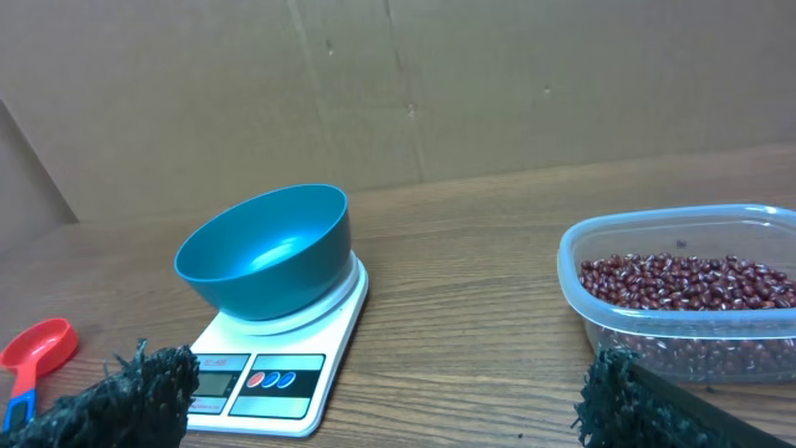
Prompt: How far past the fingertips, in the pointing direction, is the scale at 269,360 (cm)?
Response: 19.1

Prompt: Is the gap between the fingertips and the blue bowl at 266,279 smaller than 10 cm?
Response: No.

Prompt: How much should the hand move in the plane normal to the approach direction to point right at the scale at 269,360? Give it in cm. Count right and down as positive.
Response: (-10.8, 17.8)

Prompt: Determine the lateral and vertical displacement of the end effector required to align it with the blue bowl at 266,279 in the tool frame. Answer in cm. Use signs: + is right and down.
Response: (-10.3, 10.4)

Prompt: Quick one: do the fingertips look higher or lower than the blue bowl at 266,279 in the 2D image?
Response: Lower.

